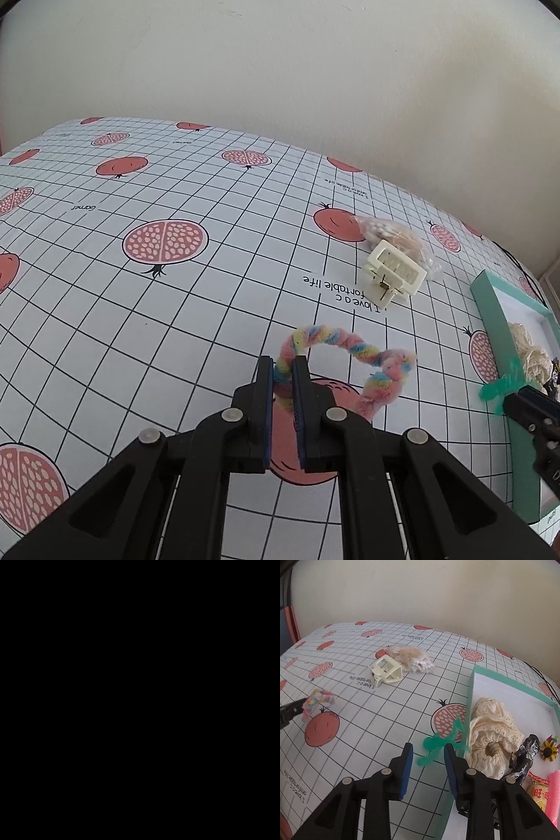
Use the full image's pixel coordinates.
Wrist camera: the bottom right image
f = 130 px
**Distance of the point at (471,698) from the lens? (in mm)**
Maybe 167 millimeters.

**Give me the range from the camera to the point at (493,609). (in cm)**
Somewhere near 32.2 centimeters.

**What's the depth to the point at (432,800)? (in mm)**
About 110 millimeters from the camera.

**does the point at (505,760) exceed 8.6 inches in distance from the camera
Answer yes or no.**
No

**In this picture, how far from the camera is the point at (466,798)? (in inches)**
About 2.3 inches from the camera.

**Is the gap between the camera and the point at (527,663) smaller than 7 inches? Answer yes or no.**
No

